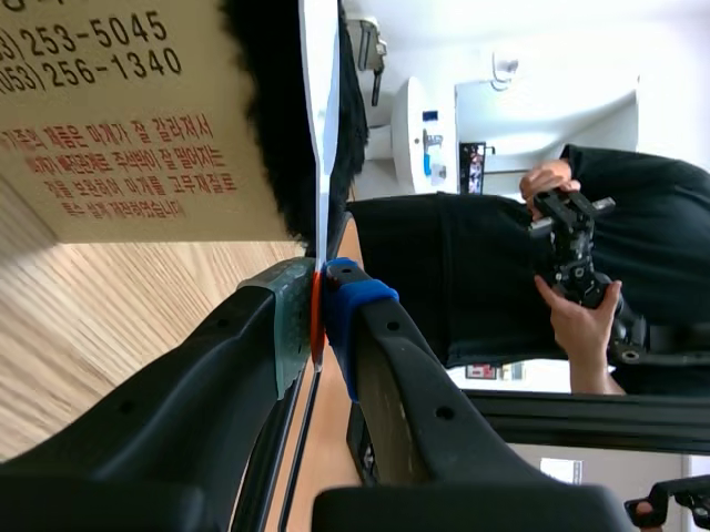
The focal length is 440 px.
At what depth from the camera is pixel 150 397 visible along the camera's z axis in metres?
0.06

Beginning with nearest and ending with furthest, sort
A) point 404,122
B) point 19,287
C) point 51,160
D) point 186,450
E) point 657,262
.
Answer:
point 186,450, point 51,160, point 19,287, point 657,262, point 404,122

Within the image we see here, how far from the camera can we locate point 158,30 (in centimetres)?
9.6

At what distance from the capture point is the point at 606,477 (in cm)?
62.1

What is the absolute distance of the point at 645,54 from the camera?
2049 mm

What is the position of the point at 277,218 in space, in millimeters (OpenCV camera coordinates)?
(-26, -14, 134)

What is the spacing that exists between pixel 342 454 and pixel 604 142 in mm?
2500

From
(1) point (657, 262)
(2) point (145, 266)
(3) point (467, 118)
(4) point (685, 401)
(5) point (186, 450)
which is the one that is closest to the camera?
(5) point (186, 450)

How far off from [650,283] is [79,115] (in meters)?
0.89

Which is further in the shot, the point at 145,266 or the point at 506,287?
the point at 506,287

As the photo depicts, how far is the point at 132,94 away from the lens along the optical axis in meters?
0.11

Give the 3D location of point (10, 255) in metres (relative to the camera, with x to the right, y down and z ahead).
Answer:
(-0.124, -0.003, 0.151)

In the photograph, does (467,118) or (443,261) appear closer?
(443,261)

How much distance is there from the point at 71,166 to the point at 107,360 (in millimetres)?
98

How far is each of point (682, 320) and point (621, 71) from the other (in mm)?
1834

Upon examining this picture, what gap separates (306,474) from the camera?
1.474 ft

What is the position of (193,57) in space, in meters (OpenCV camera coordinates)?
(-0.039, -0.048, 0.099)

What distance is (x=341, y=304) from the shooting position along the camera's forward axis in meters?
0.10

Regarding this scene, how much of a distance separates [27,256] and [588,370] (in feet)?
2.42

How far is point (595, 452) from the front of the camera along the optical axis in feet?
2.06

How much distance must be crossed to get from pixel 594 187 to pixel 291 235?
0.86 meters

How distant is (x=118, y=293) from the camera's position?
200mm

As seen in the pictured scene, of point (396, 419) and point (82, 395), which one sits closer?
point (396, 419)
